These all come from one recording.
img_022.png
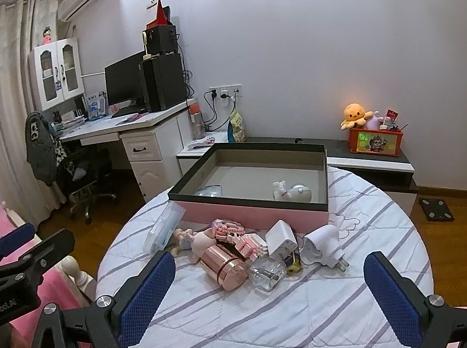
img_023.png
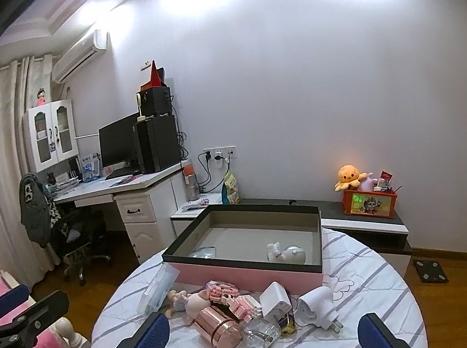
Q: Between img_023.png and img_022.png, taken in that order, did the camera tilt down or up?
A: Down.
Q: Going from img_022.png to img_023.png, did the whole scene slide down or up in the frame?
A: Down.
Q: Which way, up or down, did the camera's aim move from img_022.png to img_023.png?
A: Up.
